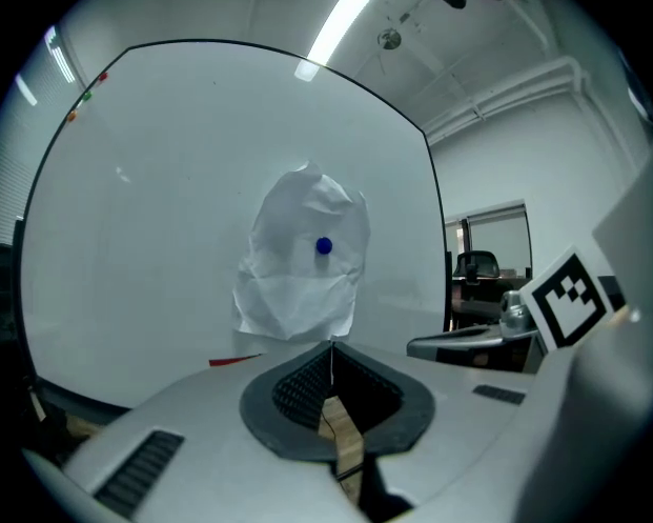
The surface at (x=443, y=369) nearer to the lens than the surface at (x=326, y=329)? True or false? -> True
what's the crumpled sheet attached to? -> It's held against the whiteboard by a round blue magnet or pin.
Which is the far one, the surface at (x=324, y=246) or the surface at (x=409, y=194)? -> surface at (x=409, y=194)
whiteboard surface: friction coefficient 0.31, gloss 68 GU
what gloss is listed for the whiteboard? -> The whiteboard's gloss is listed as 68 GU.
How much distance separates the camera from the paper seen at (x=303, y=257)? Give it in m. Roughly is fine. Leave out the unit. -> 0.26
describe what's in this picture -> A fisheye view past a gripper shows a whiteboard with a wrinkled white sheet held by a blue round fastener, with a black-and-white marker tag and a room with a dark chair off to the right.
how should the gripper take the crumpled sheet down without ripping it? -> Remove the blue fastener first, then pull gently.
